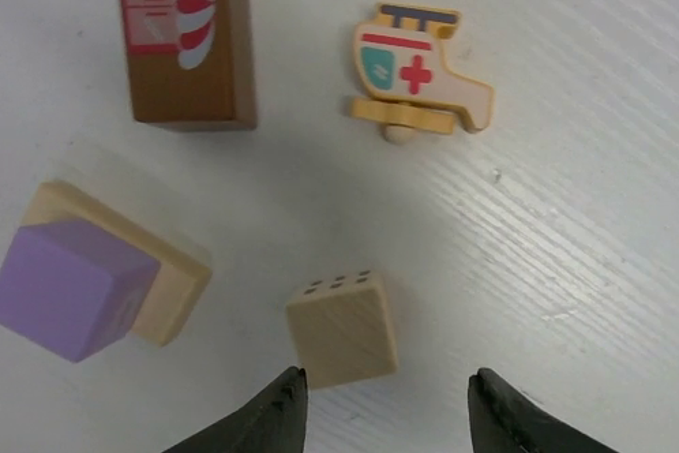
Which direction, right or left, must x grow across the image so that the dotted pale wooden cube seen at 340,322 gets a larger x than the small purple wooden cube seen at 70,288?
right
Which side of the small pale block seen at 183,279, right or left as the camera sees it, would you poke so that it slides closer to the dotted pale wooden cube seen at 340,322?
left
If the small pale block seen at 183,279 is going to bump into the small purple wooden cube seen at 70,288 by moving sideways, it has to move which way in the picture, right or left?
left
